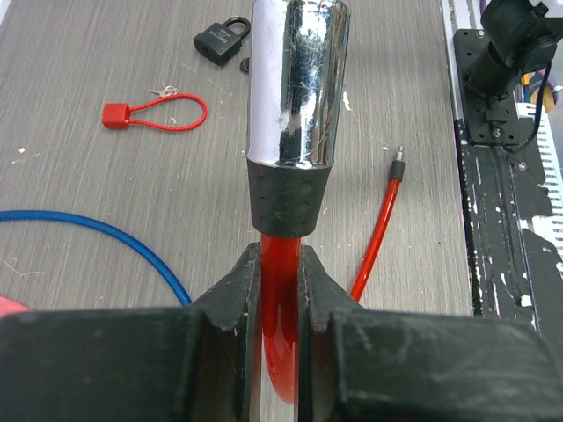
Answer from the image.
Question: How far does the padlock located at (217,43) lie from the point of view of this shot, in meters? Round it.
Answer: ~0.50m

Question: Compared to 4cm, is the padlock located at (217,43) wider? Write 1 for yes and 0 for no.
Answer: 1

